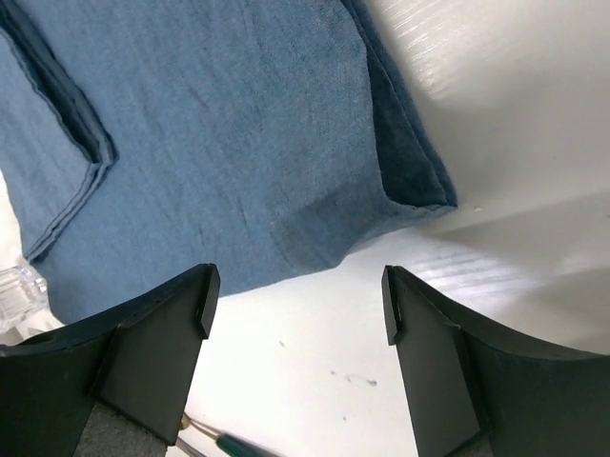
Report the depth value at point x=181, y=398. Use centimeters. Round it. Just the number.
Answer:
12
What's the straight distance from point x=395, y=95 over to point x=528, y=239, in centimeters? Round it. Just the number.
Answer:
7
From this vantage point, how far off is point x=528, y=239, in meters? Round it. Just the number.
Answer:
0.14
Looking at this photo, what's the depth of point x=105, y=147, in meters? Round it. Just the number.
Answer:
0.25
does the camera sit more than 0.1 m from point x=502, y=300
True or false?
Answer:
true
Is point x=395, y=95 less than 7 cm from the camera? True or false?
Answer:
false
